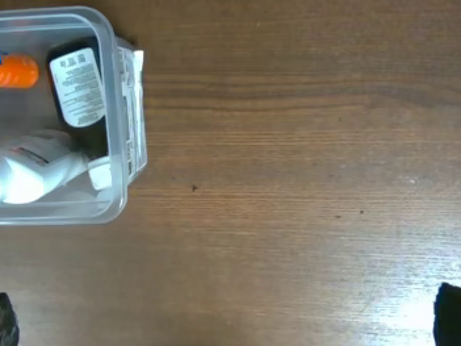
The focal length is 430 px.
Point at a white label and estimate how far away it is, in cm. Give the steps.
Location: (78, 83)
Edges: (70, 54), (89, 123)
Apparent size = sqrt((89 - 70)**2 + (123 - 54)**2) = 72 px
Actual size ~ 5.4 cm
Depth = focal length * actual size / apparent size = 430 * 5.4 / 72 = 32.2 cm
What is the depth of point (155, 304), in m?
0.39
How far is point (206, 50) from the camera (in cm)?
34.0
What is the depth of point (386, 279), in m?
0.35
